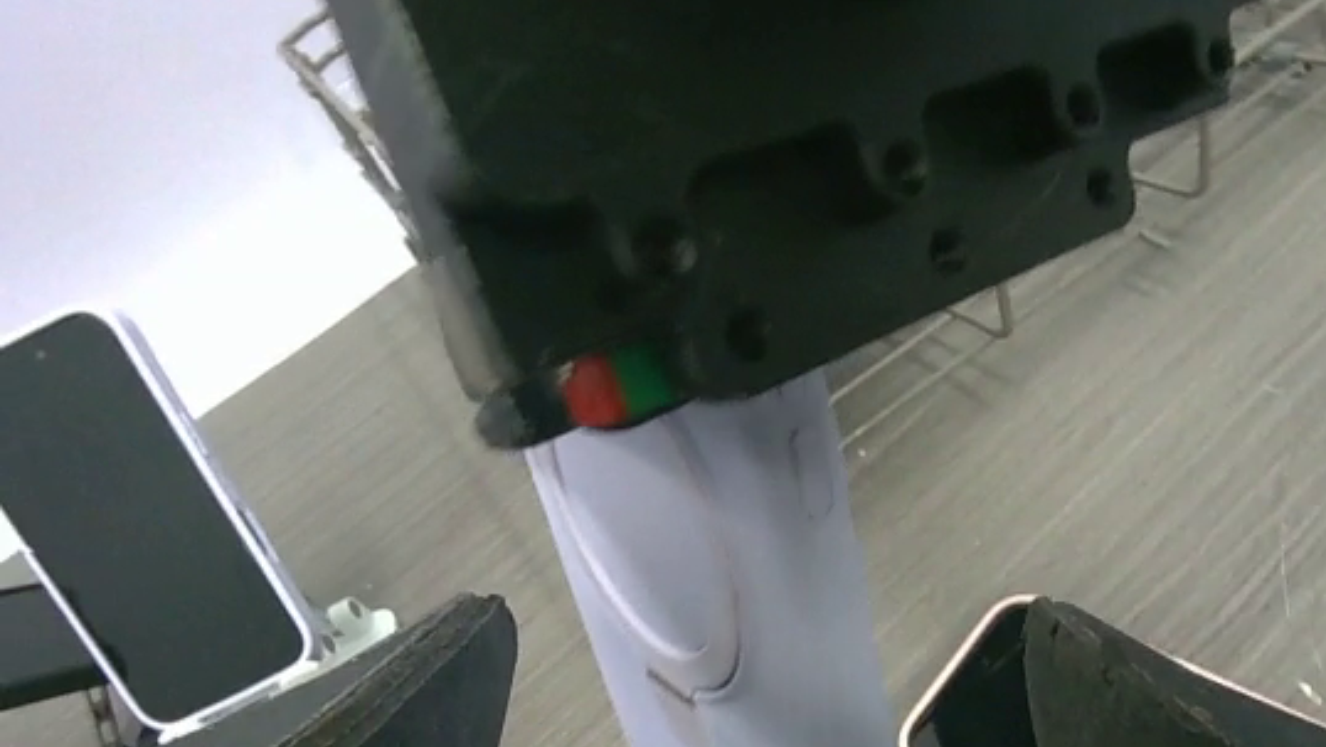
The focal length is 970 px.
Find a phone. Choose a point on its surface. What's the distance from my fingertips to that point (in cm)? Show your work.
Where the fingertips would meet: pixel (769, 629), depth ≈ 14.9 cm
Phone: pixel (144, 548), depth ≈ 34.8 cm
Forward = object depth − fingertip depth = 34.8 − 14.9 = 19.9 cm
Right of the fingertips ≈ -23.1 cm
Down from the fingertips ≈ -0.4 cm
Total distance = √(forward² + right² + down²) = √(19.9² + (-23.1)² + (-0.4)²) = 30.5 cm
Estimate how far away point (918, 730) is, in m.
0.309
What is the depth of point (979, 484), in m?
0.379
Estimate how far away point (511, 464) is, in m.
0.490
